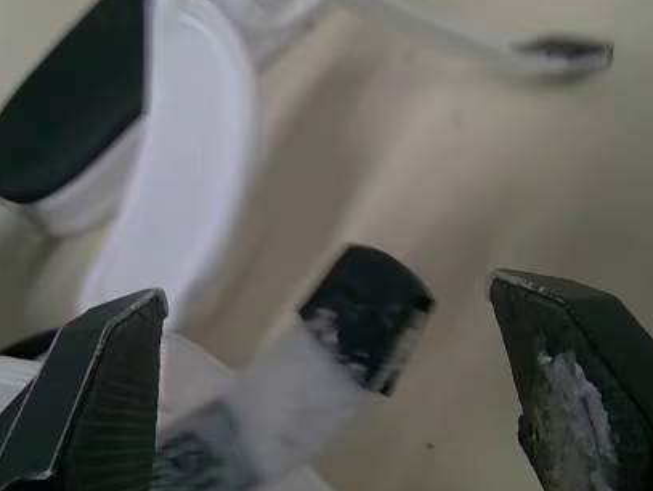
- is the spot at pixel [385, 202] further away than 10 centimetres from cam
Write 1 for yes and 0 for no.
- 1
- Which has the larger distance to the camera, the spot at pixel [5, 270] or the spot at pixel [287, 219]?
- The spot at pixel [5, 270].
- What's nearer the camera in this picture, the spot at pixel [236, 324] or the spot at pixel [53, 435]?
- The spot at pixel [53, 435].
